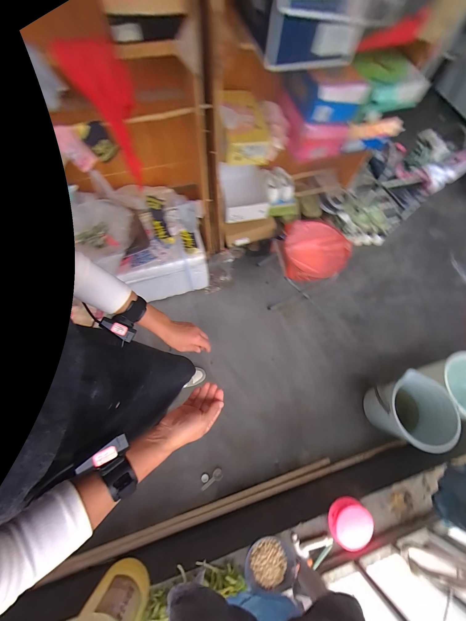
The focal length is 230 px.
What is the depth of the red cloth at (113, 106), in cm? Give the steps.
Edge pixels: (51, 44), (142, 179)
Actual size ≈ 45.9 cm
Apparent size = √((142 - 51)² + (179 - 44)²) = 163 px
Distance = focal length × actual size / apparent size = 230 × 45.9 / 163 = 64.8 cm
